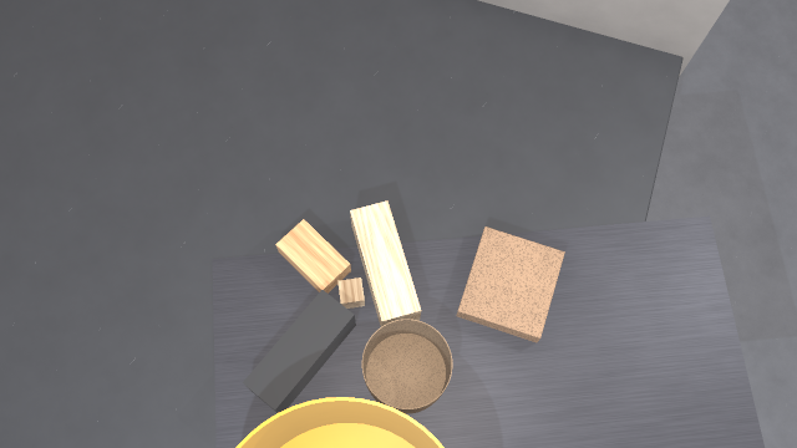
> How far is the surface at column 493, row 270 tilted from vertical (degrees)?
90
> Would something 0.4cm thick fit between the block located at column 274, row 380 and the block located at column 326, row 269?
yes
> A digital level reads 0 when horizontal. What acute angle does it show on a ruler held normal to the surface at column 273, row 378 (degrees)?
90
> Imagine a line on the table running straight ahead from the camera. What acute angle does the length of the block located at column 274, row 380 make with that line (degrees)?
36
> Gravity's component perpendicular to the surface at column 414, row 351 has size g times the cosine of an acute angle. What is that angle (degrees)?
0
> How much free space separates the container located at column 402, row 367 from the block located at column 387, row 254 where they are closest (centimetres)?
0.5
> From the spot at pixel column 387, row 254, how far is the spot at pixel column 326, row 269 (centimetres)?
7.8
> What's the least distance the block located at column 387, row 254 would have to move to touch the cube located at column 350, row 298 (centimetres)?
0.8
